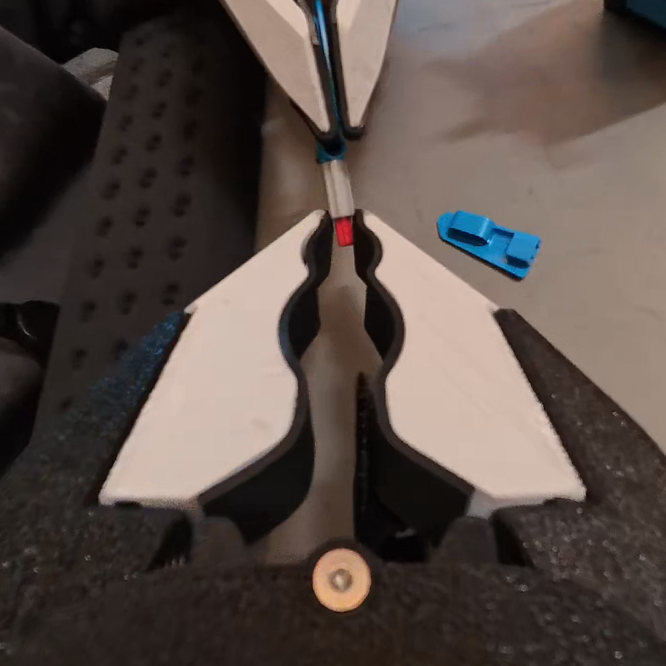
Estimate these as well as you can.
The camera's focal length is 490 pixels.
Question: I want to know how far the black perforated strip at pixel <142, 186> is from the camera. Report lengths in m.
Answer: ~0.233 metres

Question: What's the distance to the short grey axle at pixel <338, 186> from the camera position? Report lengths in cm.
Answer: ~13.3 centimetres

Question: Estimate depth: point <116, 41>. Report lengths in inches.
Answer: ~12.0 inches

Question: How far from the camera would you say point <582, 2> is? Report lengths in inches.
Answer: ~7.1 inches

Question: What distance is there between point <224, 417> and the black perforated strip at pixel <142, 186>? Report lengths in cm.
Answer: ~19.3 centimetres

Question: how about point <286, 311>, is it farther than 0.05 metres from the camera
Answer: Yep

